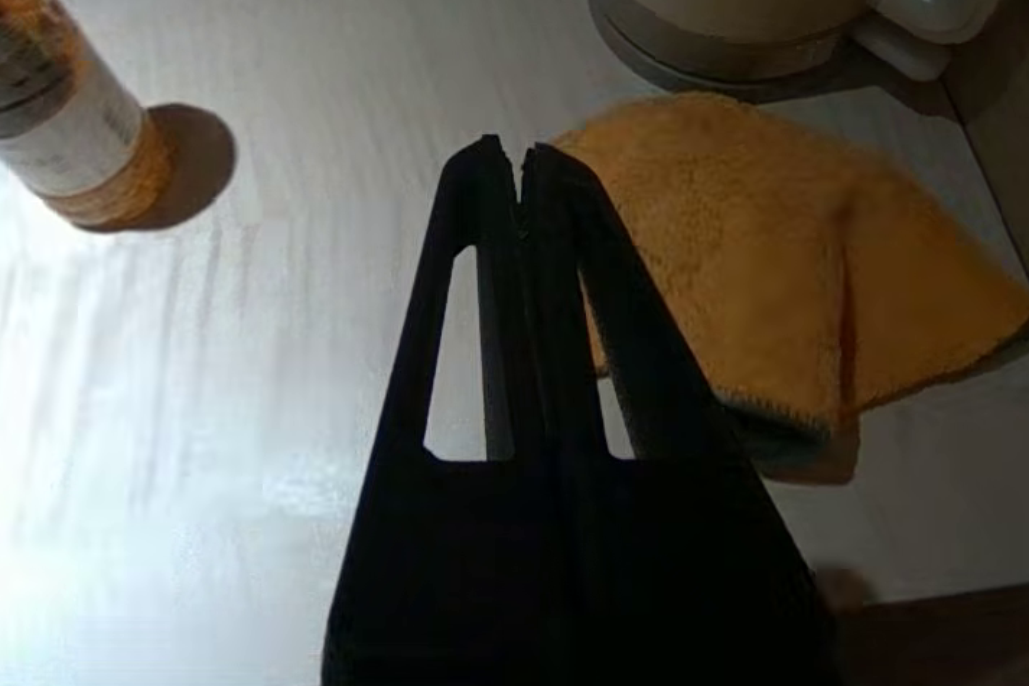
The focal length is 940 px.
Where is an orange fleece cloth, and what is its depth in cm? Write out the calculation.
Position in the image: (842, 302)
Opposite edges: (719, 96), (907, 392)
Size in pixels = sqrt((907 - 719)^2 + (392 - 96)^2) = 351 px
Physical size ≈ 13.8 cm
Depth = focal length * physical size / size in pixels = 940 * 13.8 / 351 = 37.0 cm
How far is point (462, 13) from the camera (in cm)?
47.4
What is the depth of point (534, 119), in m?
0.442
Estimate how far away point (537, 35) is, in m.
0.463
